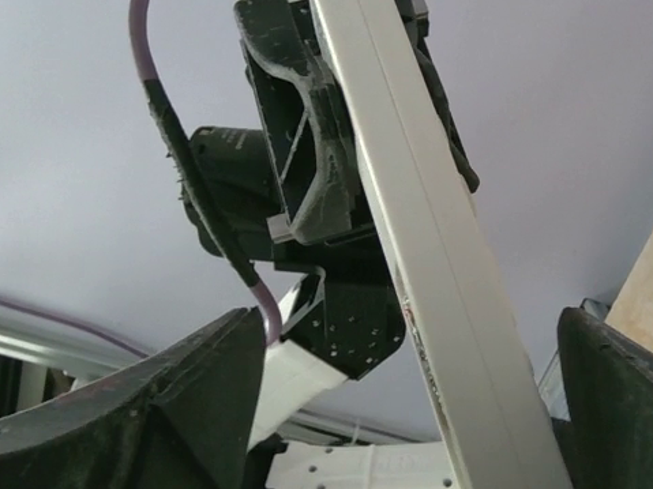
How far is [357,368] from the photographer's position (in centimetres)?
36.0

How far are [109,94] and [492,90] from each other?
0.424 meters

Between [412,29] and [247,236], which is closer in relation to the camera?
[412,29]

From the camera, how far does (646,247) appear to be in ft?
1.994

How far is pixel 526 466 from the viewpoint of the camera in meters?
0.107

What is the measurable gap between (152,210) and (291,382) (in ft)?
1.389

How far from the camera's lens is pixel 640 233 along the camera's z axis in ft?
2.206

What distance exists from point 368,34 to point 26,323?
0.807m

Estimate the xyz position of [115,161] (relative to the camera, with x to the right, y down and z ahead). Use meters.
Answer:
(-0.240, -0.096, 0.725)

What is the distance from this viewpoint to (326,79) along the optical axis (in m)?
0.149

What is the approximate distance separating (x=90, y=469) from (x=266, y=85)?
17.7 cm

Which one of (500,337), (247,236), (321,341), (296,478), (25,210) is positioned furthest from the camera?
(25,210)

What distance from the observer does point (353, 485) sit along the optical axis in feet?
1.515

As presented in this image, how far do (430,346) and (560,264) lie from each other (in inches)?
25.44

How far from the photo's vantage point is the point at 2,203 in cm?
76.8

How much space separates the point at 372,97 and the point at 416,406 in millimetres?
735

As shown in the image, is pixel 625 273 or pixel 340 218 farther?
pixel 625 273

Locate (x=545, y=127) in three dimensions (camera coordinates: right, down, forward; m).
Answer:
(0.249, -0.133, 0.639)

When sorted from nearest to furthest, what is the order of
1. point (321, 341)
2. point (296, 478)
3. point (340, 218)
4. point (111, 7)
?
point (340, 218)
point (321, 341)
point (296, 478)
point (111, 7)

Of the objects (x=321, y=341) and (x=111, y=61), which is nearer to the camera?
(x=321, y=341)

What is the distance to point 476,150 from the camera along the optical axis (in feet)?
2.179

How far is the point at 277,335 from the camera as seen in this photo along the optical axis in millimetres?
335

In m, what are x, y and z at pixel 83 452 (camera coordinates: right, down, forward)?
(-0.028, 0.025, 0.075)
